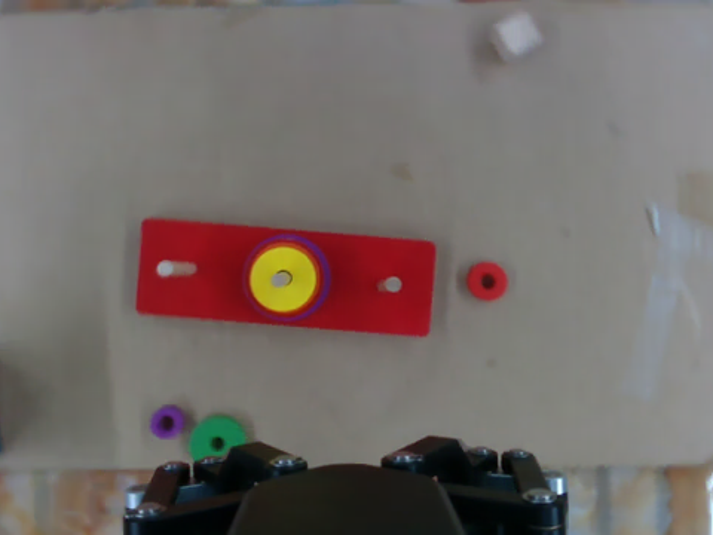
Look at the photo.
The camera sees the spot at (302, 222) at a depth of 416 mm.
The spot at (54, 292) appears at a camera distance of 410 mm.
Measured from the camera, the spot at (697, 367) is 428 mm away.
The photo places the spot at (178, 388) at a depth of 414 mm.
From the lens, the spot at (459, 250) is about 421 mm away.
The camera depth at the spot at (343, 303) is 406 mm.
